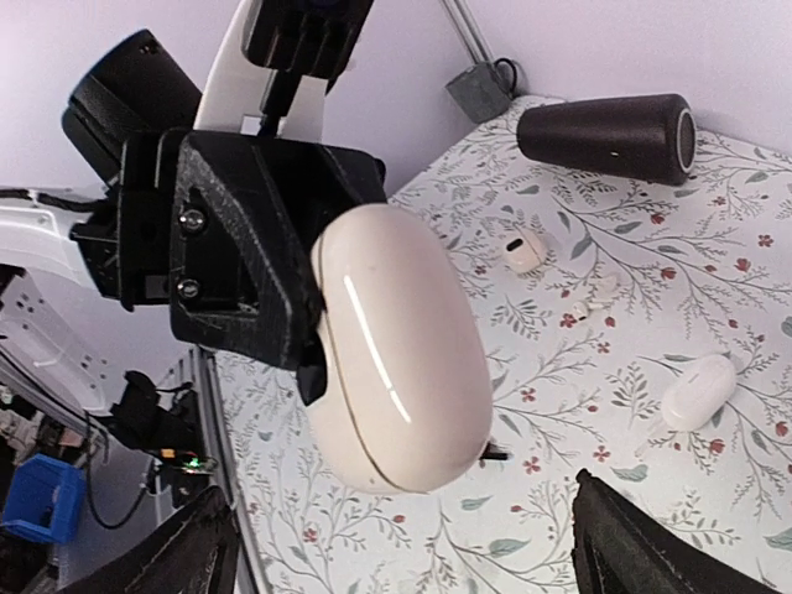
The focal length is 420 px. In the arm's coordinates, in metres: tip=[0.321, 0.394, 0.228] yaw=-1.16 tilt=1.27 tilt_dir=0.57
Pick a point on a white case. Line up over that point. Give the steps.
White case: pixel (396, 365)
Going straight down, the gripper lands at: (403, 510)
Offset right in the picture ≈ 0.023 m
Offset up in the picture ≈ 0.008 m
Picture right, in the arm's axes = (cos(yaw), sin(yaw)) = (cos(-1.16), sin(-1.16)) = (0.399, -0.917)
Picture up, in the arm's axes = (-sin(yaw), cos(yaw)) = (0.917, 0.399)
Move = offset right × picture right + offset up × picture up = 0.023 × (0.399, -0.917) + 0.008 × (0.917, 0.399) = (0.017, -0.018) m
Target = tip + move = (0.321, 0.394) + (0.017, -0.018) = (0.338, 0.376) m
Length of the move = √(0.017² + (-0.018)²) = 0.025 m
Lined up before the move (within 0.02 m)? 0.025 ≥ 0.02, so no
